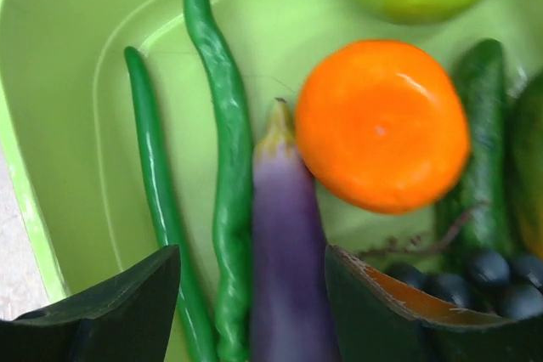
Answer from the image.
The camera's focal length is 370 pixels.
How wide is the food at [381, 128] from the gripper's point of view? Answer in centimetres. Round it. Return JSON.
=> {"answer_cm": 7}
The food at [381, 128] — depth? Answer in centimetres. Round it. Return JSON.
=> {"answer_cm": 16}
